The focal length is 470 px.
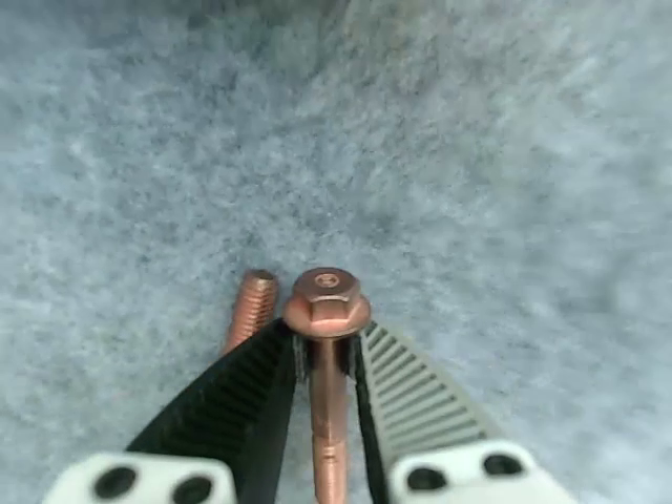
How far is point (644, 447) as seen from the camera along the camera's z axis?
158 millimetres

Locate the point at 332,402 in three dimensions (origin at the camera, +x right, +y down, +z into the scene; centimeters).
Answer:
(-0.1, 3.7, 11.9)

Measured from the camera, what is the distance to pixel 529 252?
132 millimetres

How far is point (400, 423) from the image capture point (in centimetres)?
8.8

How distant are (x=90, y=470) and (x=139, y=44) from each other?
0.294ft

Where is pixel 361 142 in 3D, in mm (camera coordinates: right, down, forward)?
(7, -28, 119)

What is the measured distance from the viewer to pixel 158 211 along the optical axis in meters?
0.12

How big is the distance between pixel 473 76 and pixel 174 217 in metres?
0.08

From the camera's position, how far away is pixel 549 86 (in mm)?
117

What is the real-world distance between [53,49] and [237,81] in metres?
0.04

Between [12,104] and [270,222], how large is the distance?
0.07 metres

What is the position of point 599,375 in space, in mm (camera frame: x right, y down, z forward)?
(82, 38, 147)

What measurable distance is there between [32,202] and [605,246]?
0.503 feet

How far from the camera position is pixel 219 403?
0.308 ft

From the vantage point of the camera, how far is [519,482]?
73 millimetres

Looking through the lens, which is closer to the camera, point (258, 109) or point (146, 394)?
point (258, 109)

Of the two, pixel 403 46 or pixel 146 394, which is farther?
pixel 146 394

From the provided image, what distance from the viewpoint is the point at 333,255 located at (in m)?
0.13

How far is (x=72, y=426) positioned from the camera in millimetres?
142

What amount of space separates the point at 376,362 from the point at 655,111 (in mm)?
95
